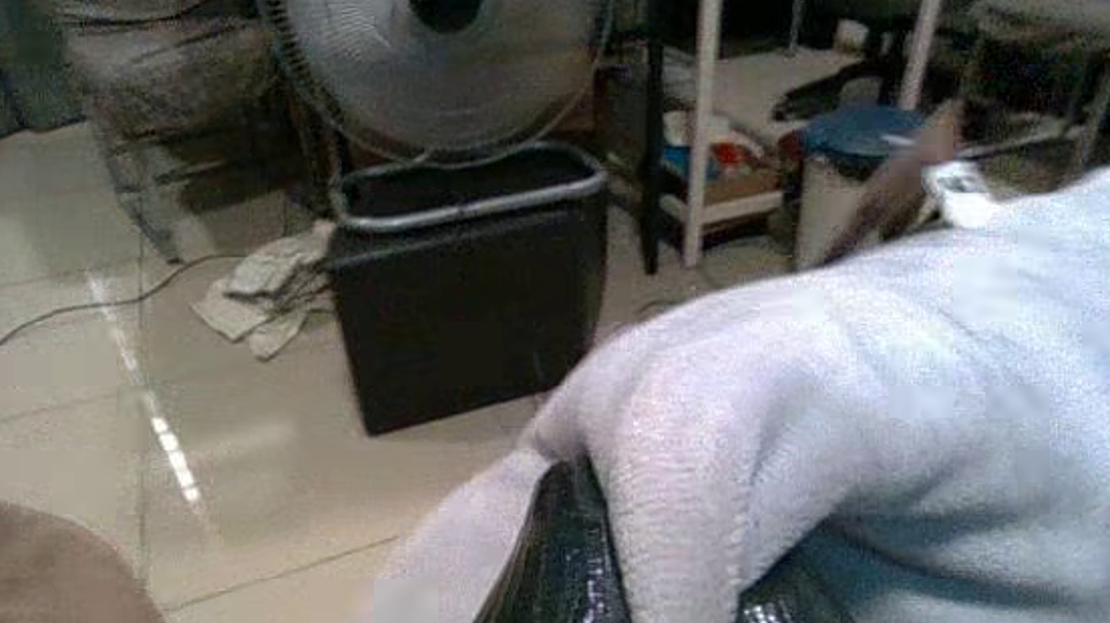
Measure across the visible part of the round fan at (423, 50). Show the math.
True span ~ 41.0 cm
Edge pixels: (278, 50), (600, 50)
Span in the image = 600 - 278 = 322 px
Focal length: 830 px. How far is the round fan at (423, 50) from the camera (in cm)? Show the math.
Depth = focal length * true span / span in the image = 830 * 41.0 / 322 = 105.7 cm
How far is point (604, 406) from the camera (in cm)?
8.5
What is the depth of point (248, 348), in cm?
139.7
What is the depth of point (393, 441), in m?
1.206
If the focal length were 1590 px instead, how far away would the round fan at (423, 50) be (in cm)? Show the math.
Depth = focal length * true span / span in the image = 1590 * 41.0 / 322 = 202.5 cm
